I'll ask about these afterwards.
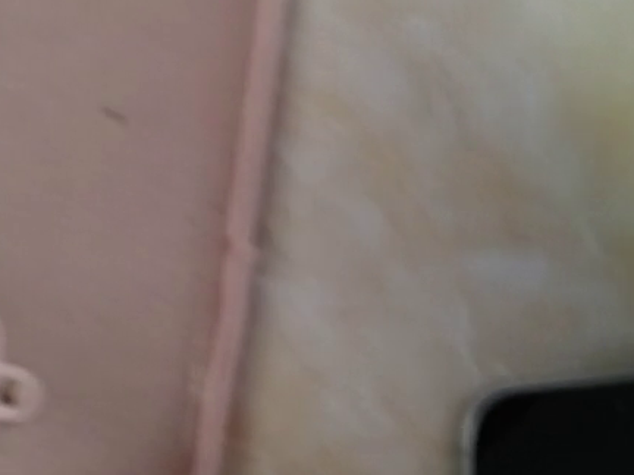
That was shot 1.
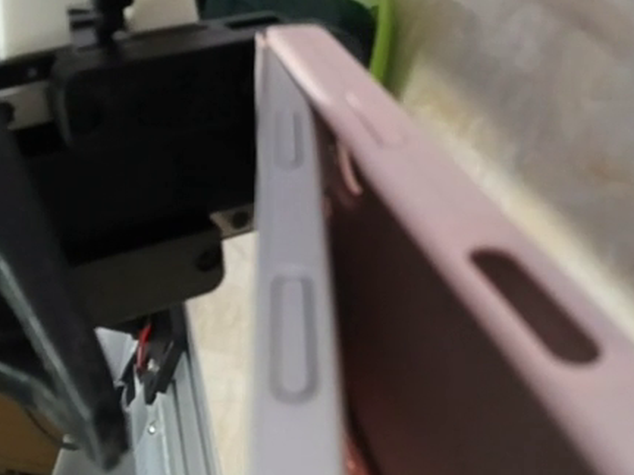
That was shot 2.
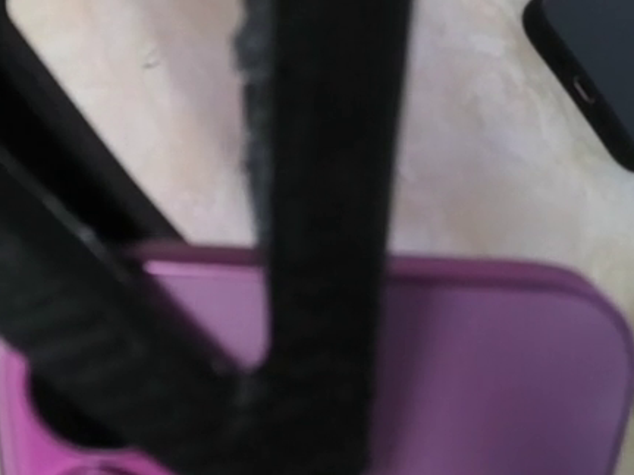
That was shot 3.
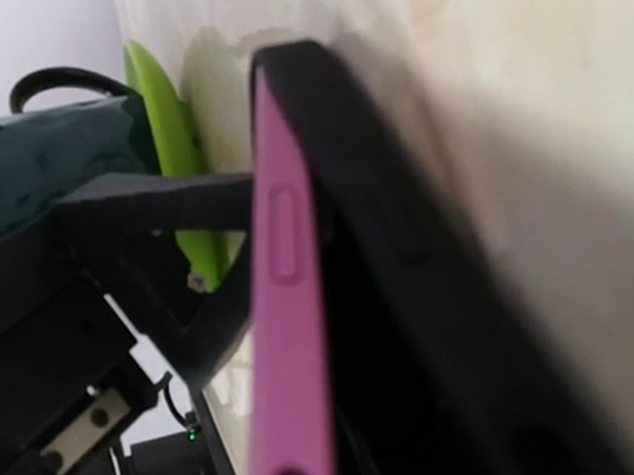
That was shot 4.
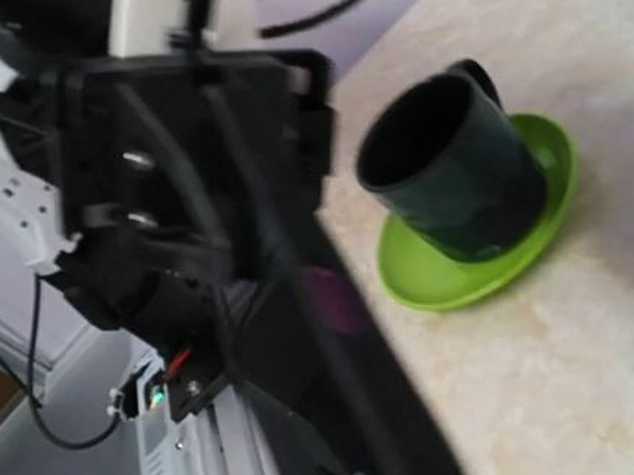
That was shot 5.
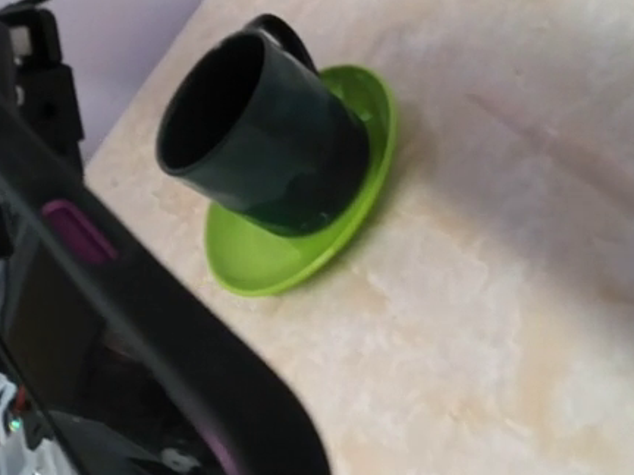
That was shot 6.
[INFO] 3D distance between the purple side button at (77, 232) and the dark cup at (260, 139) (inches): 10
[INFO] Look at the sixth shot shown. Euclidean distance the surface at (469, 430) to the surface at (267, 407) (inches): 9
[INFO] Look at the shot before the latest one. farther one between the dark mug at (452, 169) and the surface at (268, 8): surface at (268, 8)
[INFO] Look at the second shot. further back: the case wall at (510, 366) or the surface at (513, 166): surface at (513, 166)
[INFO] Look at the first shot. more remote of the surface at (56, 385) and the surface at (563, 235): surface at (563, 235)
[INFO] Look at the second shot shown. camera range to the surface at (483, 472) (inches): 3
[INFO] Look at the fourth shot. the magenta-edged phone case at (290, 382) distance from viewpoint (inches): 3
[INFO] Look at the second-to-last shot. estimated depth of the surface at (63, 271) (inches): 22
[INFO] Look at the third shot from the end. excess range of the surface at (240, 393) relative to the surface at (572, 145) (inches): 11
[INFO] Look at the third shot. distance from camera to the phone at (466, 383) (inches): 3
